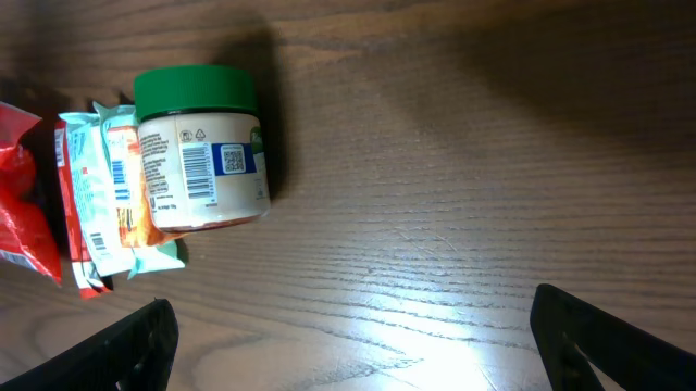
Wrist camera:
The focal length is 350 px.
If the gripper must move toward the jar, should it shift left or right in the camera image?
Options: right | left
-> left
Someone told to hand over the right one of the red snack packet at column 27, row 244 and the jar, as seen in this photo, gives the red snack packet at column 27, row 244. Was that wrong?
Options: yes | no
-> yes
If someone slid the red snack packet at column 27, row 244 farther out on the gripper's same side, would it move left or right as seen by the camera?
Options: left | right
-> left
